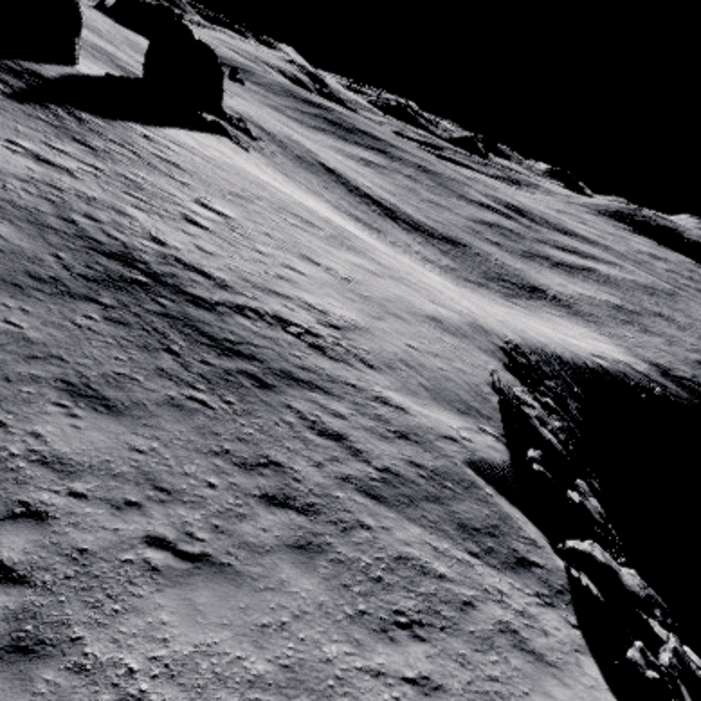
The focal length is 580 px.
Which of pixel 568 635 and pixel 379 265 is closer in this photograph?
pixel 568 635

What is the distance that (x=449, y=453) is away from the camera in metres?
14.4

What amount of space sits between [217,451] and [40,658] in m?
4.80

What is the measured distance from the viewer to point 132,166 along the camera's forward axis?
25.2m

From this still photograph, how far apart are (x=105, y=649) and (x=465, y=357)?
17.9 m

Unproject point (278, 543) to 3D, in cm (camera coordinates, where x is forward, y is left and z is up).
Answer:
(954, 116, -323)

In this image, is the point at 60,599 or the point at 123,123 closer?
the point at 60,599

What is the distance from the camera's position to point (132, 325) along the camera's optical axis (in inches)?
554

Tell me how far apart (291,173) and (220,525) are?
53964 millimetres

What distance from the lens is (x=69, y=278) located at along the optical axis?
14.8 m

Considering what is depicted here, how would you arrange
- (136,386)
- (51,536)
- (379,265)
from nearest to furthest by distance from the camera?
1. (51,536)
2. (136,386)
3. (379,265)

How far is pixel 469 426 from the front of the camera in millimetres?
17149

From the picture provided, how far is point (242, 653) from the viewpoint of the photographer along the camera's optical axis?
7.52 metres

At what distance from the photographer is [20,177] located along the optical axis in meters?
19.0

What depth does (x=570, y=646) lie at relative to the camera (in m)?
9.95

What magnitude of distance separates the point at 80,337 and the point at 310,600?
764 centimetres

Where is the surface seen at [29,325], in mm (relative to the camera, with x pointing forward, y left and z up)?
(12482, 6385, 447)

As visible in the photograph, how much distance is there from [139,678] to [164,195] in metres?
19.9

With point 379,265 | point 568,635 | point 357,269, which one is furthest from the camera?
point 379,265

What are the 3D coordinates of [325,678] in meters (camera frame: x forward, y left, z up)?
(7.55, 0.33, -4.45)

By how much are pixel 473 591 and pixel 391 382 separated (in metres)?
7.91

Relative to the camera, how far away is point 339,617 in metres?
8.56

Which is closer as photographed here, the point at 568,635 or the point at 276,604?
the point at 276,604
